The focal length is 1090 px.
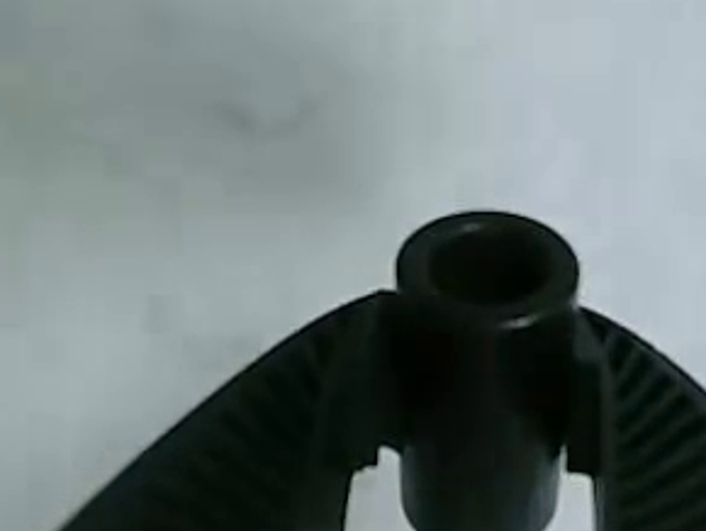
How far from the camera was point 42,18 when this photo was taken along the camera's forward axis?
174 millimetres

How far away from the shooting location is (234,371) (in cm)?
17.9

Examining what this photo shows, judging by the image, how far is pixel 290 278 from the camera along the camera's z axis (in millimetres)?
175

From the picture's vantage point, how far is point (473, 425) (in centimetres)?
11.9

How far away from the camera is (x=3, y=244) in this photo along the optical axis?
0.180m

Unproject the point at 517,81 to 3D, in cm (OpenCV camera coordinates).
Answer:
(2.5, -2.8, 16.5)

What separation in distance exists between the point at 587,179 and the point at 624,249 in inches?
0.49

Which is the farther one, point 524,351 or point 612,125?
point 612,125

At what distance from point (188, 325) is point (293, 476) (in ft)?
0.267

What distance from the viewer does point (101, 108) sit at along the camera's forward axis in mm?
175

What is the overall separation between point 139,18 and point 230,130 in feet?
0.071

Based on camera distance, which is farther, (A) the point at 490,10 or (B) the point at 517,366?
(A) the point at 490,10

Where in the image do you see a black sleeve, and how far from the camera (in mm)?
[483, 398], 117 mm

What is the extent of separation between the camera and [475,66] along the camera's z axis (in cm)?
16.6

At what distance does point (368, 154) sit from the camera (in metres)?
0.170

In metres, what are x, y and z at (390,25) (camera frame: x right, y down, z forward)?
(0.006, -0.037, 0.166)
